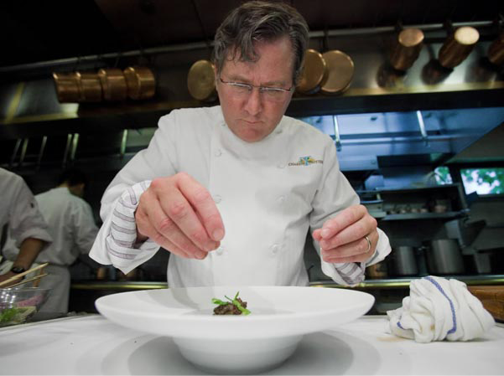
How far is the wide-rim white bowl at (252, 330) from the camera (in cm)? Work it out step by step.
Edges: (95, 307), (371, 307)
Real size ≈ 32.8 cm
Size in the image = 371 − 95 = 276 px
Focal length ≈ 310 px
Depth = focal length × real size ÷ size in the image = 310 × 32.8 ÷ 276 = 36.8 cm
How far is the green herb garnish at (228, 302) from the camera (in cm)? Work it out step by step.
Edges: (213, 313), (249, 310)
Real size ≈ 6.8 cm
Size in the image = √((249 − 213)² + (313 − 310)²) = 36 px
Depth = focal length × real size ÷ size in the image = 310 × 6.8 ÷ 36 = 58.6 cm
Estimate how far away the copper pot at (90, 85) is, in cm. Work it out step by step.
Edges: (89, 72), (89, 102)
Real size ≈ 24.7 cm
Size in the image = 102 − 72 = 30 px
Depth = focal length × real size ÷ size in the image = 310 × 24.7 ÷ 30 = 255.2 cm
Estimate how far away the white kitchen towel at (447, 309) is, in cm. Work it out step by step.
Edges: (388, 324), (494, 320)
Real size ≈ 18.9 cm
Size in the image = √((494 − 388)² + (324 − 320)²) = 106 px
Depth = focal length × real size ÷ size in the image = 310 × 18.9 ÷ 106 = 55.3 cm
